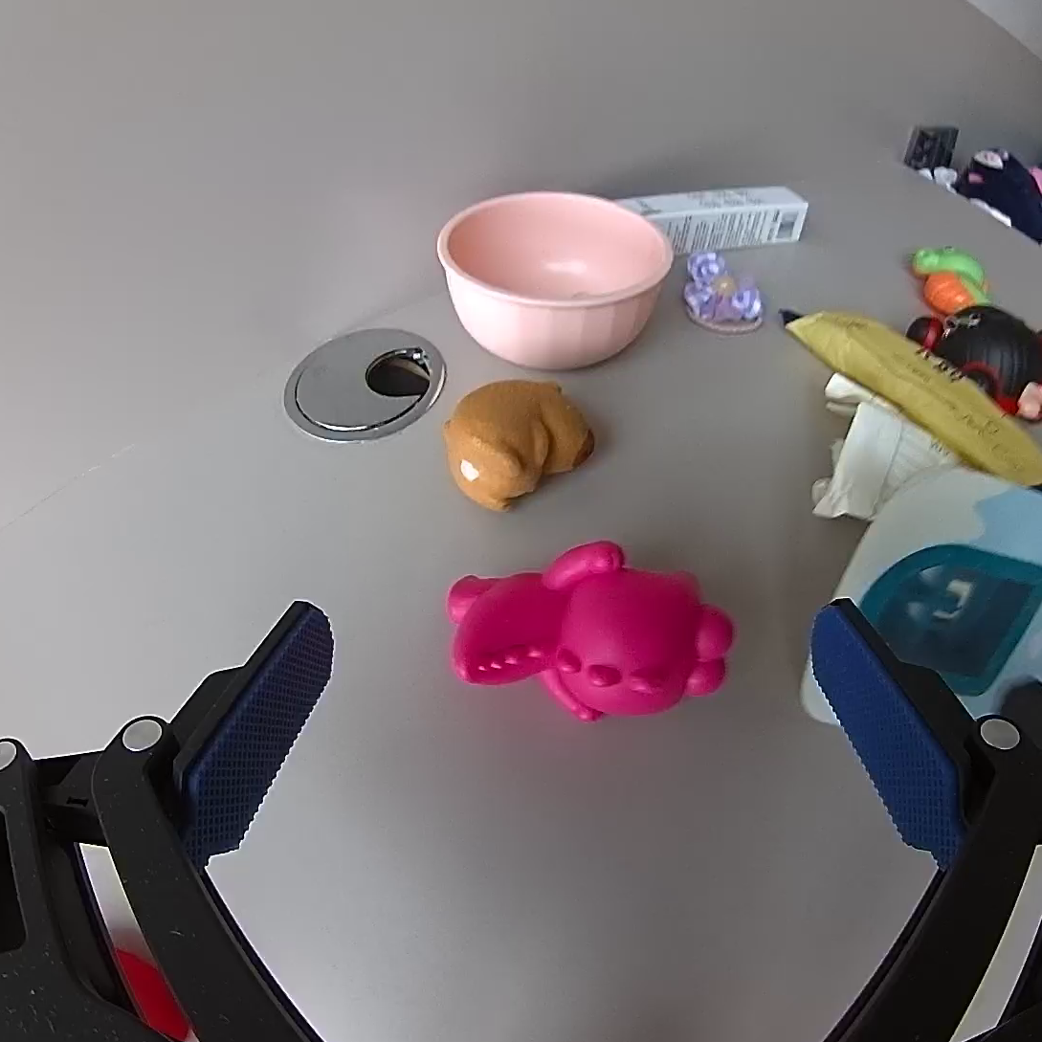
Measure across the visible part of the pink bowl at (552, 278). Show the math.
Physical size ≈ 8.0 cm
Edges: (445, 281), (662, 281)
Apparent size = 662 − 445 = 217 px
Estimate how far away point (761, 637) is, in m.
0.169
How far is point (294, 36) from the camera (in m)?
0.150
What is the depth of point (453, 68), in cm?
20.0
